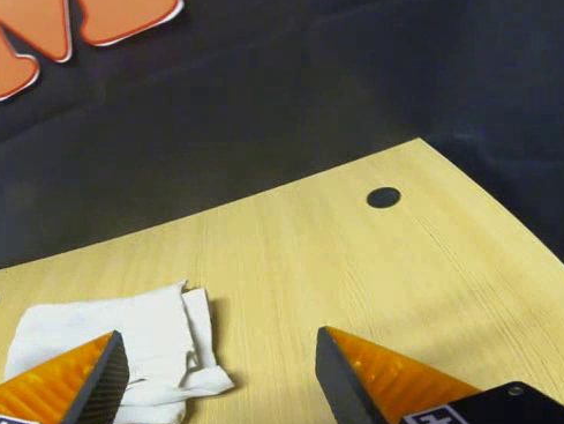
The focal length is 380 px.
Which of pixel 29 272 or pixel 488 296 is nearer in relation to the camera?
pixel 488 296

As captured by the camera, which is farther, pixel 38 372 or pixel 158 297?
pixel 158 297

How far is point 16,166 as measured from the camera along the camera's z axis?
554mm

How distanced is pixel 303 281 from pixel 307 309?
50 millimetres

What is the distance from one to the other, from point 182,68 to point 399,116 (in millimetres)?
385

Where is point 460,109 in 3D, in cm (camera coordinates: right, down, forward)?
(35.0, -20.7, 62.2)

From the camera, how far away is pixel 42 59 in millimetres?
430

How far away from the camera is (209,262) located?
0.55 metres

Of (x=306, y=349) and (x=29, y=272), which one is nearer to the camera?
(x=306, y=349)

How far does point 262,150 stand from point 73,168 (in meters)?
0.34

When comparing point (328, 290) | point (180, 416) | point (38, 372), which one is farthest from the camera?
point (328, 290)

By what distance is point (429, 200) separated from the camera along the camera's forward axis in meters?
0.52

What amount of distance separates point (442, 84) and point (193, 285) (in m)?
0.57

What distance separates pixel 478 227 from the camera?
43.8 centimetres

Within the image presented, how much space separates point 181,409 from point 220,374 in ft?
0.20

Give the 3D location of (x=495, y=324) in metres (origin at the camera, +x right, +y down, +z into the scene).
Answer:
(0.225, 0.133, 0.320)

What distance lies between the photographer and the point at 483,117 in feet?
1.97

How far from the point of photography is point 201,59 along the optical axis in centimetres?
49.3

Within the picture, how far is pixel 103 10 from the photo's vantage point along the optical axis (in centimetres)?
40.4

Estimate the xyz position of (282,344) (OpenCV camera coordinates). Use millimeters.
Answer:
(5, 169, 393)

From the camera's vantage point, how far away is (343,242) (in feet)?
1.66

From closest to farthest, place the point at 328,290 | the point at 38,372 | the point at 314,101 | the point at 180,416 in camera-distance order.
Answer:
the point at 38,372, the point at 180,416, the point at 328,290, the point at 314,101

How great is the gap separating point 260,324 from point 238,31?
45.1 centimetres
